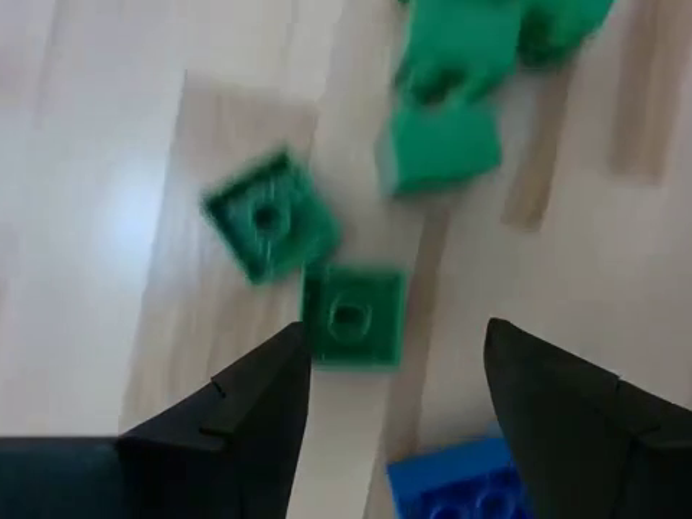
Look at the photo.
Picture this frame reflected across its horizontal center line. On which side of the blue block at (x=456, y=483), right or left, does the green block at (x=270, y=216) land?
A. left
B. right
A. left

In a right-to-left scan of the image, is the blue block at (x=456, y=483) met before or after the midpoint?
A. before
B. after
A. before

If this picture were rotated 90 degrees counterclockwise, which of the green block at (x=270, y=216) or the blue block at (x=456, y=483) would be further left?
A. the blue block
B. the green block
B. the green block

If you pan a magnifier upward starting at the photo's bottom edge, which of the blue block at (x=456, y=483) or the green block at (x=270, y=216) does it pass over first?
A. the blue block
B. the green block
A. the blue block

